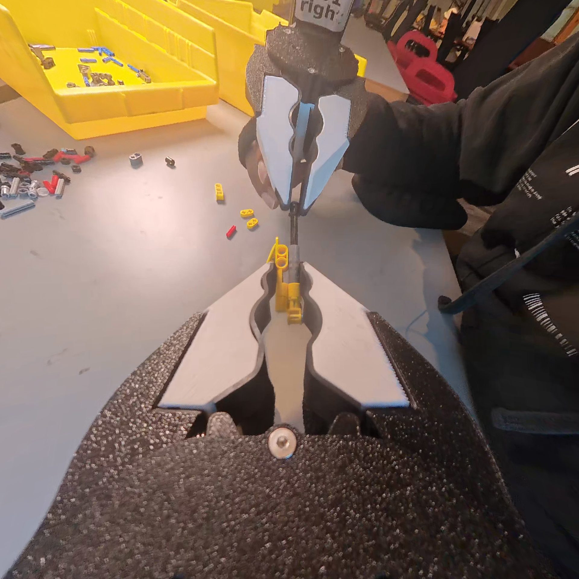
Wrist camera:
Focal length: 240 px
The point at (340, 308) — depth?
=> 3.8 in.
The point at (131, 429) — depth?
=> 2.3 in.
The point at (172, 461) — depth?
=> 1.9 in.
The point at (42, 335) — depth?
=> 6.3 in.
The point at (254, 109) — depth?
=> 6.3 in.
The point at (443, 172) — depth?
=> 13.1 in.
